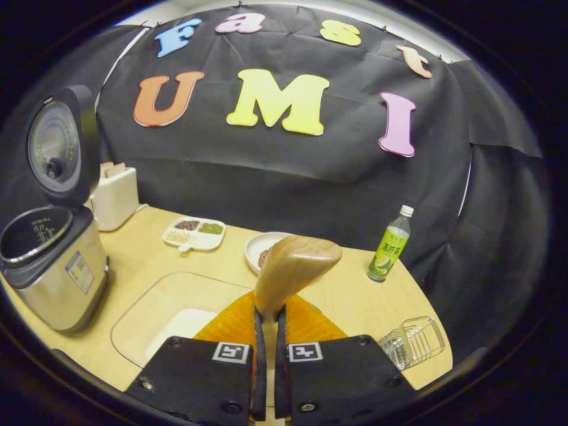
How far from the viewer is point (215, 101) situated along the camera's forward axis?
22.12 inches

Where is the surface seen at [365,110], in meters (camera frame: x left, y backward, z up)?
(-0.329, -0.584, 0.449)

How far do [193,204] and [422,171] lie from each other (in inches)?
37.18

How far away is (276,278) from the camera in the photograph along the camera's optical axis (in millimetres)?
90

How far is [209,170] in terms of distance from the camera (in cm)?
64.5

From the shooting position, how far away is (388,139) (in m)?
0.60

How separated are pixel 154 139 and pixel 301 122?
570mm

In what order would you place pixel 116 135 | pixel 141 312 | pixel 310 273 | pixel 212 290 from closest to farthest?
pixel 310 273
pixel 141 312
pixel 212 290
pixel 116 135

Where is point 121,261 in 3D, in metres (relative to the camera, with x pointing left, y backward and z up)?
(0.348, -0.283, -0.119)

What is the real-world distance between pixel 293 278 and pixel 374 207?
2.272 ft

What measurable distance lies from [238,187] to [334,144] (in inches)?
15.64

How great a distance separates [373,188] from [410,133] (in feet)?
1.07

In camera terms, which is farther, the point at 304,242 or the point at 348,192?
the point at 348,192

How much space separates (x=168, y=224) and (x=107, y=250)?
22.1 centimetres

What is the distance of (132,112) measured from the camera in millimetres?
481

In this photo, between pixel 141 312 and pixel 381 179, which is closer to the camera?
pixel 141 312

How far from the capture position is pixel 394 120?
57.3 cm

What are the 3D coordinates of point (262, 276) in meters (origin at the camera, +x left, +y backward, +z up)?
(0.011, -0.097, -0.039)

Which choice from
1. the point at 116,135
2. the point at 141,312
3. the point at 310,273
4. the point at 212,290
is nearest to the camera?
the point at 310,273

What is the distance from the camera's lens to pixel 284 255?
0.09 metres

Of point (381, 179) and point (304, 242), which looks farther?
point (381, 179)

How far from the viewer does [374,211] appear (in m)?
0.69

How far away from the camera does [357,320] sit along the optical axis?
0.945 ft
